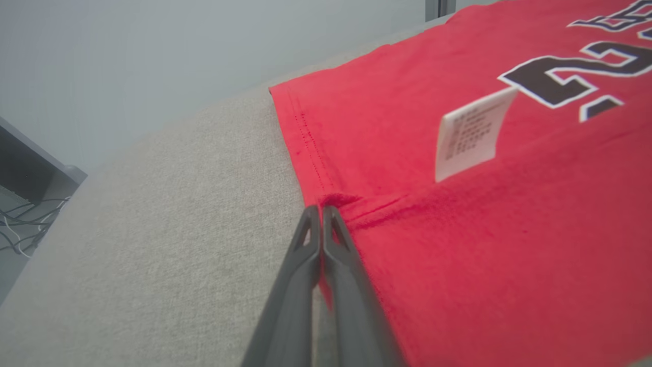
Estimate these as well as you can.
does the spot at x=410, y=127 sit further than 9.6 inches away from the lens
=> Nope.
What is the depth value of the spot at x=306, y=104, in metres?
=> 0.189 metres.
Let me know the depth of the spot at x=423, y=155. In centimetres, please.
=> 12.8 centimetres.
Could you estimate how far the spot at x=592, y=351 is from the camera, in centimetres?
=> 6.8 centimetres.
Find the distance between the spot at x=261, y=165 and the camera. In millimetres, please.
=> 170 millimetres.
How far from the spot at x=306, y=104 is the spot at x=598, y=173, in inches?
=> 6.6 inches.
